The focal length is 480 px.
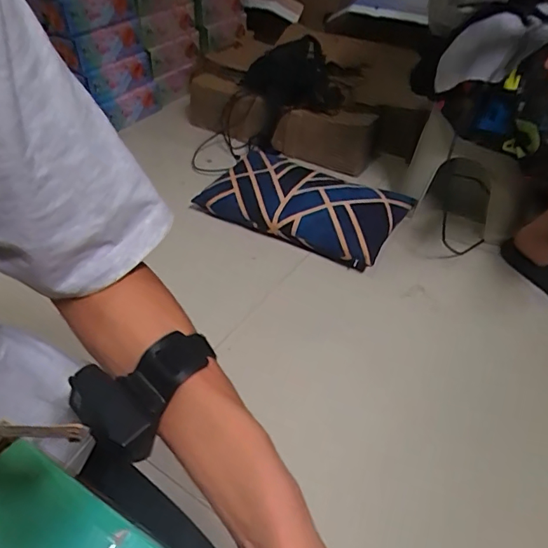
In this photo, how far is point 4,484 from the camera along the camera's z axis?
26.7cm

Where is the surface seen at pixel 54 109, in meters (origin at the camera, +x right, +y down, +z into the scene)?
(-0.129, -0.097, 0.281)

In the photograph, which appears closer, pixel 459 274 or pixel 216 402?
pixel 216 402

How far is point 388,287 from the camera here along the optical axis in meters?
1.047

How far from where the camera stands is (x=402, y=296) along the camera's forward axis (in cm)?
102.8

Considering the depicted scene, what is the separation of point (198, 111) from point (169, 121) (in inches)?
4.42

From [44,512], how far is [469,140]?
100.6 cm

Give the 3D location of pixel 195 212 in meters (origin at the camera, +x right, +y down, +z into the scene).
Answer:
(-0.195, -0.153, 1.196)

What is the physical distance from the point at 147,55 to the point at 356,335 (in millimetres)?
1042

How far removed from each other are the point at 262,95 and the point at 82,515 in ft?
4.220

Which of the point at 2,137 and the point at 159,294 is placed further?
the point at 159,294

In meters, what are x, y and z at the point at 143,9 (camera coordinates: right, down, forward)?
(-0.394, -0.803, 1.461)

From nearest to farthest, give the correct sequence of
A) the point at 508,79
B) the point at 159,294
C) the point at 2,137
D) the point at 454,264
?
the point at 2,137, the point at 159,294, the point at 508,79, the point at 454,264

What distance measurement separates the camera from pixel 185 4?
1.468 m

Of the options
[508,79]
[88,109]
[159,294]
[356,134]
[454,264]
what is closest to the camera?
[88,109]

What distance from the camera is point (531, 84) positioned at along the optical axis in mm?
857

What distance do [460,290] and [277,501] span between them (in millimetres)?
841

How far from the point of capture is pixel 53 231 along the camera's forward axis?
299 mm

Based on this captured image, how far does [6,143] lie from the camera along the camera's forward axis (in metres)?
0.253

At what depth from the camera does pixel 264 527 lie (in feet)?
0.930

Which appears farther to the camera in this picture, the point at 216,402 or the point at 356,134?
the point at 356,134

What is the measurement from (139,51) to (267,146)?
1.603ft

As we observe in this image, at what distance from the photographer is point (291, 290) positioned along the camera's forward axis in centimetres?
112.2
